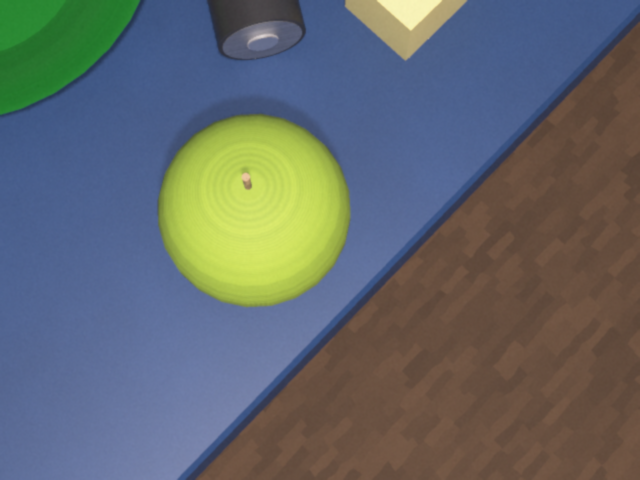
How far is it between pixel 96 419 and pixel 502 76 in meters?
0.196

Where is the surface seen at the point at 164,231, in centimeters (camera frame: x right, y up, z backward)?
(-5.1, 0.3, -35.7)

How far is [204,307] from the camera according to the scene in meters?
0.394

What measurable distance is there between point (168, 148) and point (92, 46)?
0.046 m

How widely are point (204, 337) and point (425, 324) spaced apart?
92.4cm

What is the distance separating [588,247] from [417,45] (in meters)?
0.954

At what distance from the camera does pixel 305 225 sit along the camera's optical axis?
344mm

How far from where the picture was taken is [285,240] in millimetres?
342

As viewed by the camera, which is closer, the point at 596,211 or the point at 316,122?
the point at 316,122

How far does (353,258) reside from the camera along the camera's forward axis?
397 mm

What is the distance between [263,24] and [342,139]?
0.173 ft

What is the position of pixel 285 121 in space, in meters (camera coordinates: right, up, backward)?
(-0.011, 0.039, -0.362)

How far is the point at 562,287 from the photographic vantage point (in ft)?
4.286

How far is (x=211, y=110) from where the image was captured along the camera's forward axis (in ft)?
1.347

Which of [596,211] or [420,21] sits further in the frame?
[596,211]

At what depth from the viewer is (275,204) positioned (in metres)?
0.341

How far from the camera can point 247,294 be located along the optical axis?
1.158 feet

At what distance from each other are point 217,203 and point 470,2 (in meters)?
0.144

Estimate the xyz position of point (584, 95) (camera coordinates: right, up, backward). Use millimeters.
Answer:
(330, 180, -1361)

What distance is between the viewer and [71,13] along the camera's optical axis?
41.2cm
